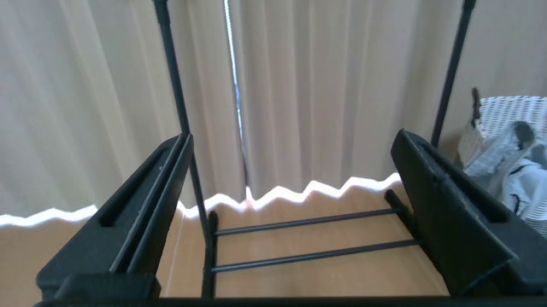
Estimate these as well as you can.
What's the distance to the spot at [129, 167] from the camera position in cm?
approx. 109.0 cm
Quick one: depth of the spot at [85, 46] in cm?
approx. 86.4 cm
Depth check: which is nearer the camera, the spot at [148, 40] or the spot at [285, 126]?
the spot at [148, 40]
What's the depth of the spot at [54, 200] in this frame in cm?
approx. 112.2 cm
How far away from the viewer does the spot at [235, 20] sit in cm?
approx. 83.9 cm
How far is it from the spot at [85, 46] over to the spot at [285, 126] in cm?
approx. 69.7 cm
